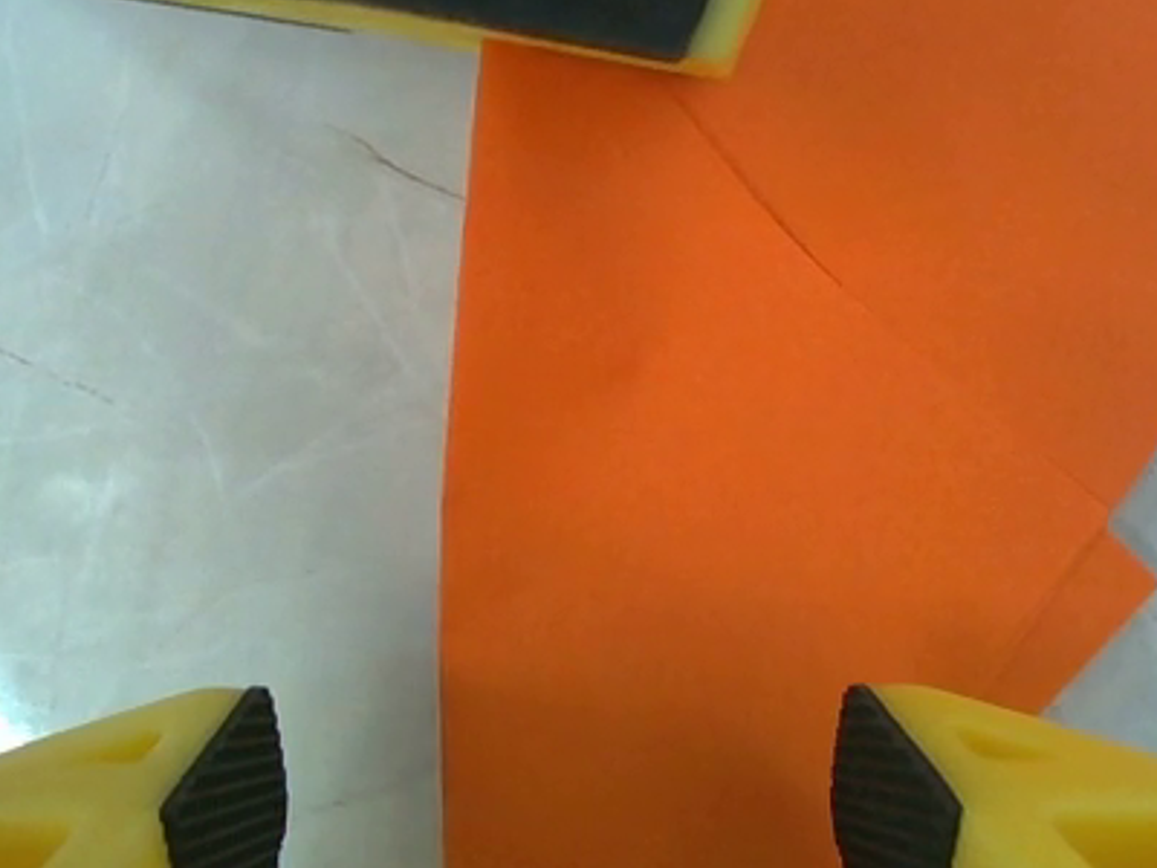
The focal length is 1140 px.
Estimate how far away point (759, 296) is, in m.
0.13
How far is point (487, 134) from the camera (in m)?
0.14
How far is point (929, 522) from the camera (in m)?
0.12
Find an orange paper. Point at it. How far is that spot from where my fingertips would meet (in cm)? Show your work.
Where the fingertips would meet: at (556, 745), depth: about 9.3 cm
Orange paper: at (831, 334), depth: about 12.4 cm
Ahead = object depth - fingertip depth = 12.4 - 9.3 = 3.1 cm
Right of the fingertips: about 3.0 cm
Down from the fingertips: about -3.3 cm
Distance = sqrt(ahead^2 + right^2 + down^2) = sqrt(3.1^2 + 3.0^2 + (-3.3)^2) = 5.4 cm
